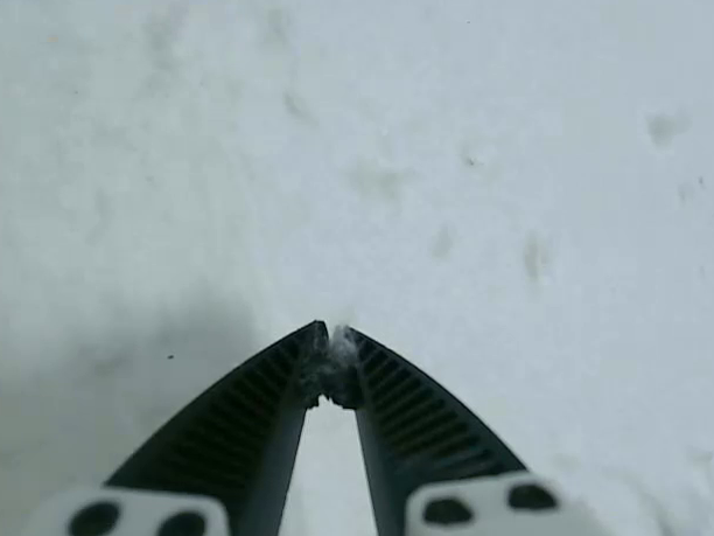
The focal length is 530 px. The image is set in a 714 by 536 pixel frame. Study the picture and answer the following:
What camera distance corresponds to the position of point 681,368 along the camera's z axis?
6.98 inches

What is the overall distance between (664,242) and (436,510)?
14.8 centimetres

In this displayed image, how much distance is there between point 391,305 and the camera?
5.74 inches

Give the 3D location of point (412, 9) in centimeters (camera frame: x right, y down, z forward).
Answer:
(1.7, -7.9, 16.2)

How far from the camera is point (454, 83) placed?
6.44 inches

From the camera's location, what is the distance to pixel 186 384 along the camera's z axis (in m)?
0.125

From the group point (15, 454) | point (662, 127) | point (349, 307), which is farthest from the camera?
point (662, 127)

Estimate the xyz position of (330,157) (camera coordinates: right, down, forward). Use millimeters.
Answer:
(-7, -31, 146)

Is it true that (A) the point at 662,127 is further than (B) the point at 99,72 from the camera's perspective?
Yes

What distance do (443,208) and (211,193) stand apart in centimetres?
6.6

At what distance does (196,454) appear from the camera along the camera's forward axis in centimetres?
8.8

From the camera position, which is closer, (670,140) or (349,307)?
(349,307)

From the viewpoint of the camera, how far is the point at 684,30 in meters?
0.203

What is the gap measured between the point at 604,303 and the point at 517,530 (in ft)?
0.379

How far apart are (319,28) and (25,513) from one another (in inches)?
5.47

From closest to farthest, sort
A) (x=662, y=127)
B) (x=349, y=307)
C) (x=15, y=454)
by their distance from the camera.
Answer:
(x=15, y=454) → (x=349, y=307) → (x=662, y=127)

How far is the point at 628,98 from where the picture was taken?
0.615ft

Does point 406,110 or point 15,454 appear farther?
point 406,110

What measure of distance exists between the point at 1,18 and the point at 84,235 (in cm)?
5.5

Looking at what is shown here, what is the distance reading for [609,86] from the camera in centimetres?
18.5

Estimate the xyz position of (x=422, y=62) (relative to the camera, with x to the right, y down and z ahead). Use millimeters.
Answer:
(20, -63, 161)

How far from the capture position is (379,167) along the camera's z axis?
15.1 centimetres

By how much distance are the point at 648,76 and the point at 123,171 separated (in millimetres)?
180
